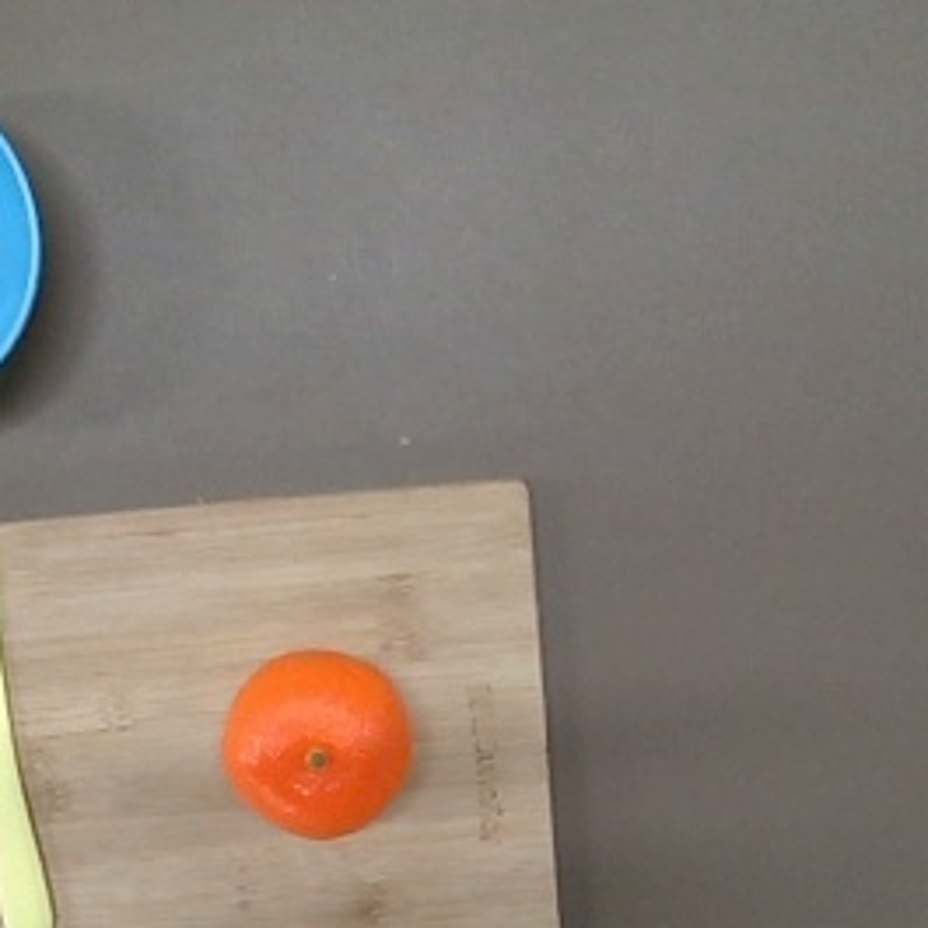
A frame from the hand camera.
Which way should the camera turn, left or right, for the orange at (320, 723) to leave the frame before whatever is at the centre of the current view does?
right
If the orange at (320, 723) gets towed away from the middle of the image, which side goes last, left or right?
right
